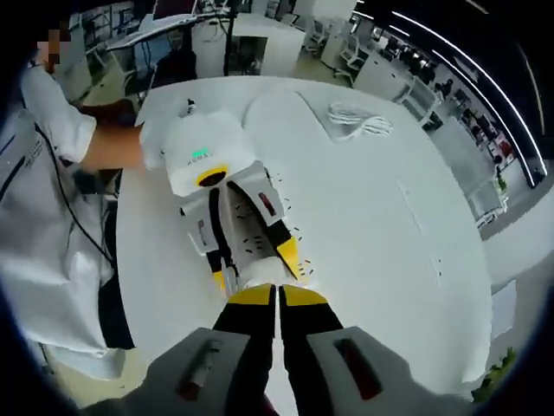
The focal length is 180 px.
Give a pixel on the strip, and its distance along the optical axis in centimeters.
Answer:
[248, 242], 22.2 centimeters

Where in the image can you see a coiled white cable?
(358, 121)

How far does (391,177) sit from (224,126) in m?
0.41

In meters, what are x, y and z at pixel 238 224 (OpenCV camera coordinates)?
(-0.049, 0.023, 0.228)

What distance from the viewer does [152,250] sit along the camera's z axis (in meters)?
0.21

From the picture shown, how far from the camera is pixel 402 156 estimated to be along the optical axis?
449 mm

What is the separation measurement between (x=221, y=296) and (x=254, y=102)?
41.2 cm

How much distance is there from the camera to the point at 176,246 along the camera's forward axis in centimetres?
21.7

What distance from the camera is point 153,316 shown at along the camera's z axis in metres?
0.17

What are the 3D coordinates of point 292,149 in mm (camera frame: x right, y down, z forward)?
(29, -111, 341)

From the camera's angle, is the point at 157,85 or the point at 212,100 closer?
the point at 212,100

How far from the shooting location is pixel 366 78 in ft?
6.69

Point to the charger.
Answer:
(260, 276)

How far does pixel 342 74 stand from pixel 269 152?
11.458ft

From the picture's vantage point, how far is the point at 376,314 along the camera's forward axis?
0.746ft

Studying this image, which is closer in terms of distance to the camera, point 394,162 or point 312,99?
point 394,162

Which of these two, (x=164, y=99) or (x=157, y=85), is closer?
(x=164, y=99)

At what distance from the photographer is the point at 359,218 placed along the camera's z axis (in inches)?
11.89

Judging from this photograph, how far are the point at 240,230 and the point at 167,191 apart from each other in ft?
0.45

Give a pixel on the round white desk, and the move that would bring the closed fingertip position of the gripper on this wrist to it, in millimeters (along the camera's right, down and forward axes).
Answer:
(371, 234), offset (157, -6, 165)

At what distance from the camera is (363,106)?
0.54 m
